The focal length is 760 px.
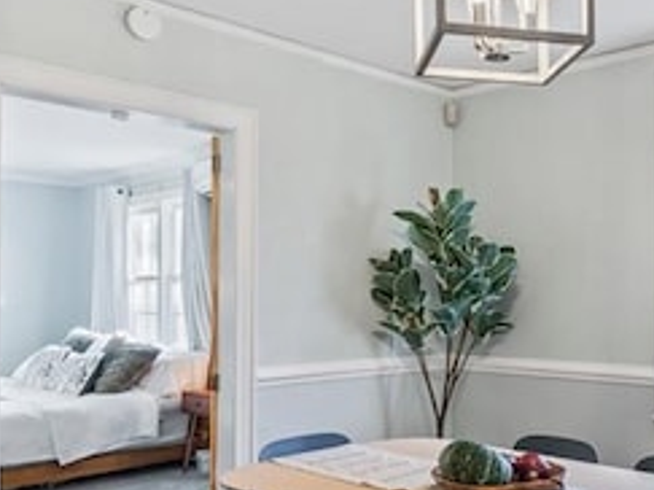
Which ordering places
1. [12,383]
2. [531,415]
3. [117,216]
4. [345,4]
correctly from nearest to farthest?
[345,4] < [531,415] < [12,383] < [117,216]

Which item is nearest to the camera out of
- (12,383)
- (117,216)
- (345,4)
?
(345,4)

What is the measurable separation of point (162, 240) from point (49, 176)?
159cm

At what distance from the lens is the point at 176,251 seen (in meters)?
7.41

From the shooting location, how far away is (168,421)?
6046 mm

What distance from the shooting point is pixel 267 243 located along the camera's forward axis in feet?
12.6

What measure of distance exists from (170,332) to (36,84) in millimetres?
4325

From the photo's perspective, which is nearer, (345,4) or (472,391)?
(345,4)

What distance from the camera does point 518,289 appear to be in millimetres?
4130

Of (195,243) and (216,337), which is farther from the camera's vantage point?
(195,243)

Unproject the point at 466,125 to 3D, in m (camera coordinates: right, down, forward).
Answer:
(0.85, -0.71, 4.52)

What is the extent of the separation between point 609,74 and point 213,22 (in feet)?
6.24

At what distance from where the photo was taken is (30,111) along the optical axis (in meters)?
5.75

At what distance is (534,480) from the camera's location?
1.94 metres

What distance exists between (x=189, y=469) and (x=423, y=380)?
7.95 feet

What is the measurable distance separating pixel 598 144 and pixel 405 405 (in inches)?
71.1

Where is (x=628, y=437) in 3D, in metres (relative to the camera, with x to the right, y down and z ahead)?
(1.49, 0.96, 3.52)

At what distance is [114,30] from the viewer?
3484mm

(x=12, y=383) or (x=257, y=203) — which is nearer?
(x=257, y=203)

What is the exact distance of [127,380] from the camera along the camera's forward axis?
6.16 m

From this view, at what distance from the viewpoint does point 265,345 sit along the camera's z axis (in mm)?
3807

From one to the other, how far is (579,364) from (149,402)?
336cm

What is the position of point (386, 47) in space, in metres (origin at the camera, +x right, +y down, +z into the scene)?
(0.33, -0.98, 3.92)
